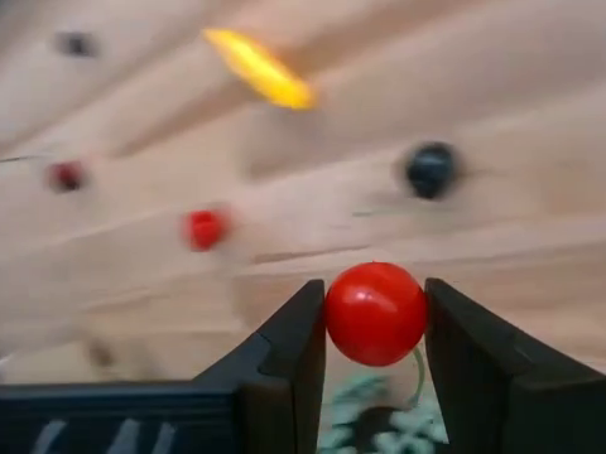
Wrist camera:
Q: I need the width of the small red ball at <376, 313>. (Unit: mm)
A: 25mm
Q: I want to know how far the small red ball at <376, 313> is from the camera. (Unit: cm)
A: 9.1cm
